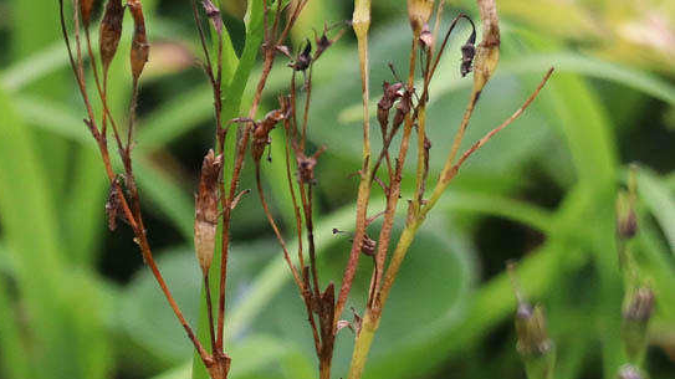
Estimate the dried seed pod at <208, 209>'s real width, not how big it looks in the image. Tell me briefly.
0.2 cm, roughly.
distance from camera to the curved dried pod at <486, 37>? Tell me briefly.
Roughly 16.8 cm.
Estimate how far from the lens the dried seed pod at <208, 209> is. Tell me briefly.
Estimated at 16.1 cm.
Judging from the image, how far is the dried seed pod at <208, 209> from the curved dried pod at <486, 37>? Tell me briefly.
approx 3.5 cm
